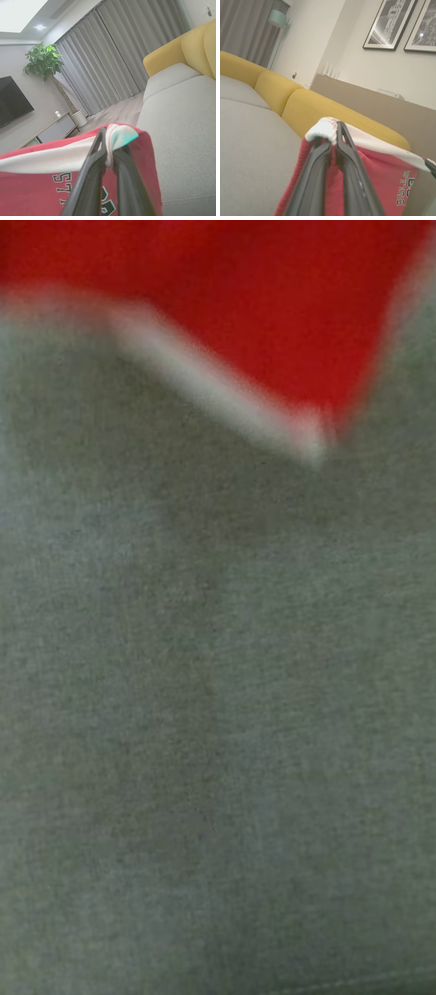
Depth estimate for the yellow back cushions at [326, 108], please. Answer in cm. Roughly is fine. 109 centimeters
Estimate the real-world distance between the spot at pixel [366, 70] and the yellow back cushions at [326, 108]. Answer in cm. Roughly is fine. 83 centimeters
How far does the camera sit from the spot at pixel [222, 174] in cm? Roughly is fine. 47 centimeters
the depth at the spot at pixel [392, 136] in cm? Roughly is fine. 75 centimeters
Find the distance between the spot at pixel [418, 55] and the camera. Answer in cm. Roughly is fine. 127 centimeters
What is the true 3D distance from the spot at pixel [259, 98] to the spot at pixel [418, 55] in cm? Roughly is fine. 165 centimeters
